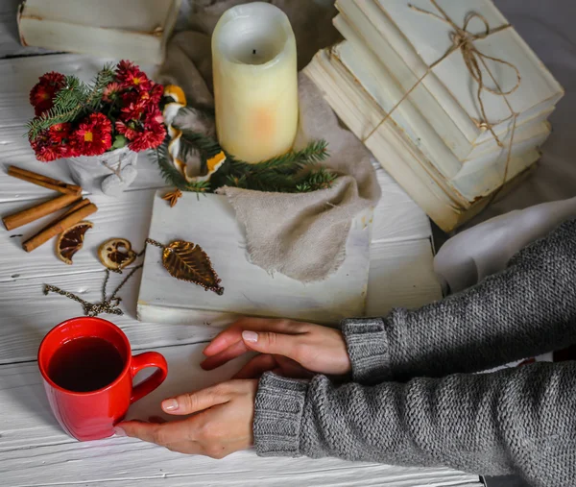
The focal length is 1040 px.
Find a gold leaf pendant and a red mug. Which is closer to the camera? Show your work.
Gold leaf pendant: at (190, 264), depth ≈ 94.6 cm
Red mug: at (89, 374), depth ≈ 83.0 cm
Compare the depths: 83.0 < 94.6
Closer to the camera: red mug
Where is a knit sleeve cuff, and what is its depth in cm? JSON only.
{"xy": [278, 415], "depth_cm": 86.7}
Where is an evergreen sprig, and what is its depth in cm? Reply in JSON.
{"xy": [248, 173], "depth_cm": 101.7}
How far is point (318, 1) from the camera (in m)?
1.107
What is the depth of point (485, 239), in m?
0.950
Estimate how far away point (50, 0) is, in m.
1.066
